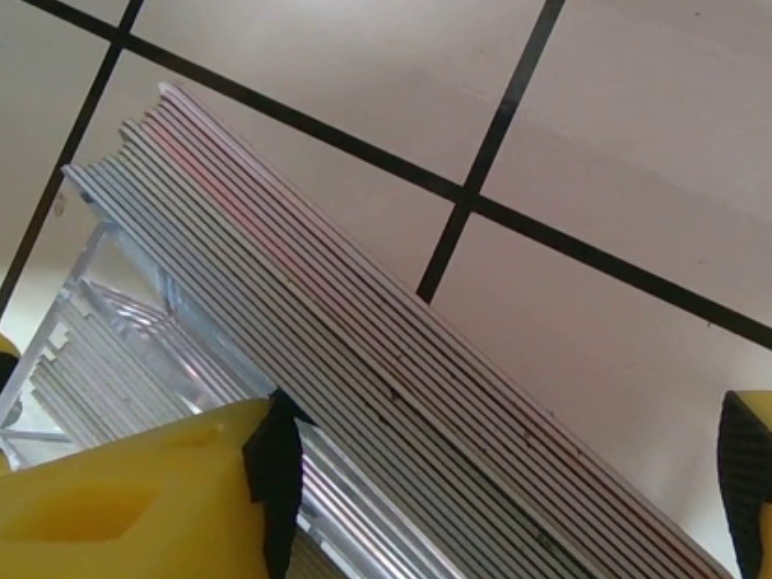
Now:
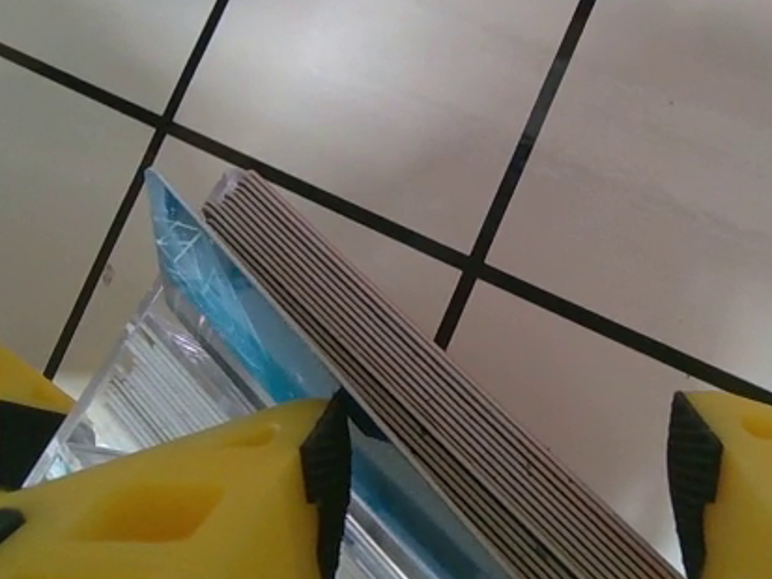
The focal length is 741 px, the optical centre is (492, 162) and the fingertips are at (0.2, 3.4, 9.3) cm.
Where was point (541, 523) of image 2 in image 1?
[543, 505]
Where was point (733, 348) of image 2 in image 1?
[759, 293]
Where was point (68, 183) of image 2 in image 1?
[11, 103]
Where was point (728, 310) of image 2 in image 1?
[749, 254]
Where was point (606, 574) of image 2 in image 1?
[627, 566]
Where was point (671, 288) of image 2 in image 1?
[685, 229]
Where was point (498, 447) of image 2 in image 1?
[489, 414]
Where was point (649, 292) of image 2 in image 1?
[665, 230]
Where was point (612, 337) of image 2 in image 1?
[623, 278]
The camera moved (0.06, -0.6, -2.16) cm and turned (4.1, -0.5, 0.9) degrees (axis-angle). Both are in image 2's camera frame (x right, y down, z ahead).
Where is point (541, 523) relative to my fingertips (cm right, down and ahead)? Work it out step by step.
In image 1: (543, 505)
Lens distortion: small
With the camera's turn undone = (543, 505) rotated by (-4.1, 0.5, -0.9) degrees = (558, 571)
Disparity in y = 571 − 523 = 48 px
Pixels from centre = 571 − 162 = 409 px
Depth = (focal length × move down − pixels from centre × move ahead) / disparity = (741 × (-0.6) − 409 × (-2.16)) / 48 = (-444.6 − (-883.44)) / 48 = 438.84 / 48 = 9.1 cm
Right of the camera = (x − centre x) × depth / focal length = (541 − 492) × 9.1 / 741 = 0.6 cm
Down from the camera = (y − centre y) × depth / focal length = (523 − 162) × 9.1 / 741 = 4.4 cm
From the fingertips = (right, down, depth) − fingertips = (0.6, 4.4, 9.1) − (0.2, 3.4, 9.3) = (0.4, 1.0, -0.2) cm
Is that point where the fingertips would close? yes
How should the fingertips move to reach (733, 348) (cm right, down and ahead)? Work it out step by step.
In image 1: (759, 293)
Lens distortion: small
With the camera's turn undone = (759, 293) rotated by (-4.1, 0.5, -0.9) degrees = (773, 345)
Disparity in x = 773 − 733 = 40 px
Pixels from centre = 773 − 492 = 281 px
Depth = (focal length × move right − pixels from centre × move ahead) / disparity = (741 × 0.06 − 281 × (-2.16)) / 40 = (44.46 − (-606.96)) / 40 = 651.42 / 40 = 16.3 cm
Right of the camera = (x − centre x) × depth / focal length = (733 − 492) × 16.3 / 741 = 5.3 cm
Down from the camera = (y − centre y) × depth / focal length = (348 − 162) × 16.3 / 741 = 4.1 cm
From the fingertips = (right, down, depth) − fingertips = (5.3, 4.1, 16.3) − (0.2, 3.4, 9.3) = (5.1, 0.7, 7.0) cm
Is that point where the fingertips would close? no
